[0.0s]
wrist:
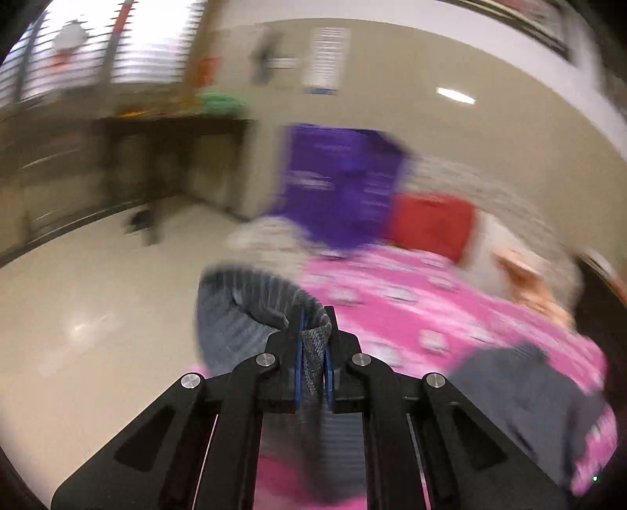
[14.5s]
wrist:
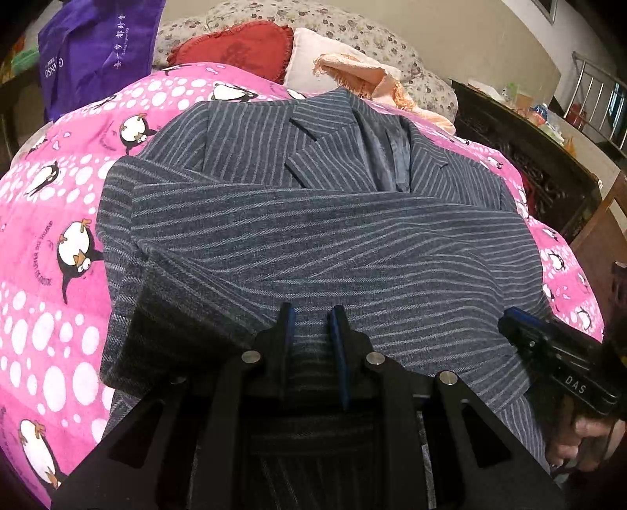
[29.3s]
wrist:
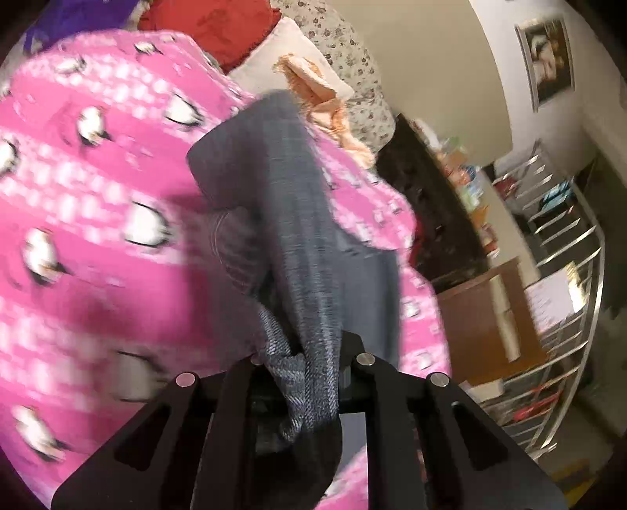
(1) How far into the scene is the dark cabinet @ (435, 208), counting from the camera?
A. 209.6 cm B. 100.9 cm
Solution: B
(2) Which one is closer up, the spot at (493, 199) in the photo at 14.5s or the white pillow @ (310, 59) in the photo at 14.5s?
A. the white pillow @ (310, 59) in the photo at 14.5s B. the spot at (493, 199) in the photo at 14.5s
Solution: B
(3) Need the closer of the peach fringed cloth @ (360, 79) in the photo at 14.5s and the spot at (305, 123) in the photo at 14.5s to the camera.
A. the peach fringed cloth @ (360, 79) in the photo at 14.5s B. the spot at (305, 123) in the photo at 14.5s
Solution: B
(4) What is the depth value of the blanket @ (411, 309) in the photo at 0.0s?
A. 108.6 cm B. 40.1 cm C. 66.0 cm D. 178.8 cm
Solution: B
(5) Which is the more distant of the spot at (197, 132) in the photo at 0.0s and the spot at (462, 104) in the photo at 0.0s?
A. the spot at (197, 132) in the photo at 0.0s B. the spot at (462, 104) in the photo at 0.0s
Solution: A
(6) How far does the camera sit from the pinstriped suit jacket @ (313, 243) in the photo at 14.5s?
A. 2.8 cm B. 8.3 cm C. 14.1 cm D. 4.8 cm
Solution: C
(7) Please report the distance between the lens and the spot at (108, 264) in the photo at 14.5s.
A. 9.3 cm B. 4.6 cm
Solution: A
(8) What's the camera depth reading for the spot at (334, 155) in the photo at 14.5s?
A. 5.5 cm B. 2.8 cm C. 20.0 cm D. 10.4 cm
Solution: C
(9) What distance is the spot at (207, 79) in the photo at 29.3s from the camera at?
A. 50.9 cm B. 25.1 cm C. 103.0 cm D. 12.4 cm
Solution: B
